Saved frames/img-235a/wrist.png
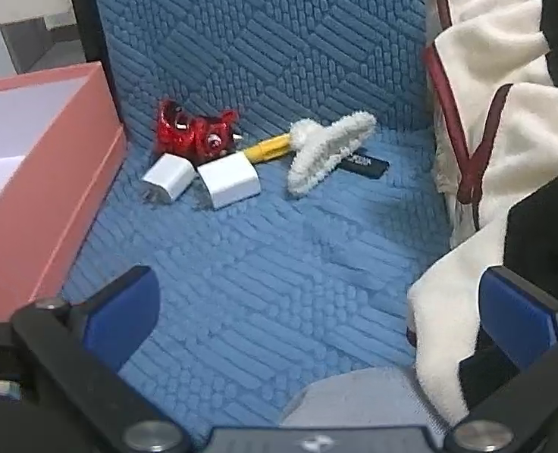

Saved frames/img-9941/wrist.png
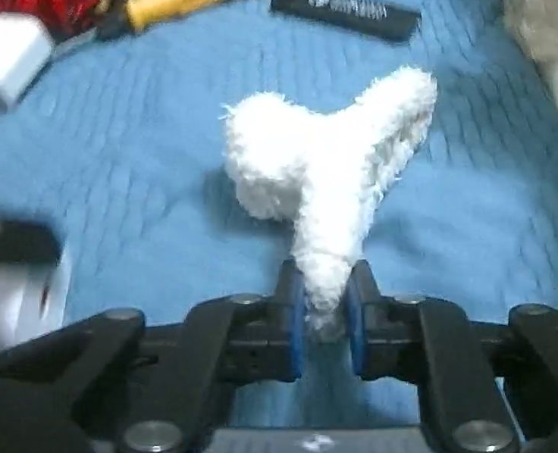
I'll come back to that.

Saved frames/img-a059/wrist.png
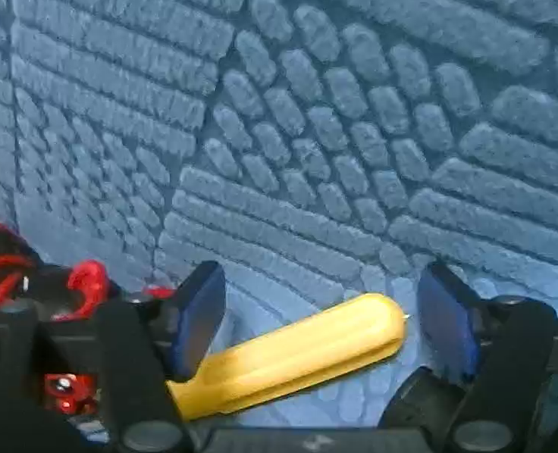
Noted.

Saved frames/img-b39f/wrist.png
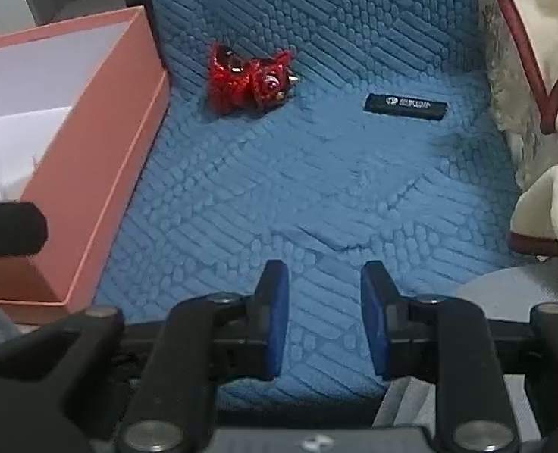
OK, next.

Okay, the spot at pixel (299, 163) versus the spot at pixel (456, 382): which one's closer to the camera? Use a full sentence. Between the spot at pixel (456, 382) and the spot at pixel (299, 163), the nearer to the camera turns out to be the spot at pixel (456, 382).
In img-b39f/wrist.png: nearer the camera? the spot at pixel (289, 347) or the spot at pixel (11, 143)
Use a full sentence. Comparing the spot at pixel (289, 347) and the spot at pixel (11, 143), the smaller distance from the camera belongs to the spot at pixel (289, 347).
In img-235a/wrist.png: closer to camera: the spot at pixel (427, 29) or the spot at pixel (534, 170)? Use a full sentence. Between the spot at pixel (427, 29) and the spot at pixel (534, 170), the one closer to the camera is the spot at pixel (534, 170).
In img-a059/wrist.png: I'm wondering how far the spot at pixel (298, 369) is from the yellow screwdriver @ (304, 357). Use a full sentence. Going straight from the yellow screwdriver @ (304, 357) to the spot at pixel (298, 369) covers 0.3 centimetres.
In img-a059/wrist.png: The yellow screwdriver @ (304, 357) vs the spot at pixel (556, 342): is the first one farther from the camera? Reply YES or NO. YES
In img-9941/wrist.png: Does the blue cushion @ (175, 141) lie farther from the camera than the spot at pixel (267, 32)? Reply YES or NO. NO
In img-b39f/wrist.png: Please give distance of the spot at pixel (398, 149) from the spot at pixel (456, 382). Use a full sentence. The actual distance between the spot at pixel (398, 149) and the spot at pixel (456, 382) is close to 45.6 centimetres.
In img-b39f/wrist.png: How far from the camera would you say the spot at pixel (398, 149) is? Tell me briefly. The spot at pixel (398, 149) sits 50.8 centimetres from the camera.
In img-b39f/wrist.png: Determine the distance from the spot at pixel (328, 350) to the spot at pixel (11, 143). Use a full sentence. The spot at pixel (11, 143) lies at a distance from the spot at pixel (328, 350) of about 49.7 centimetres.
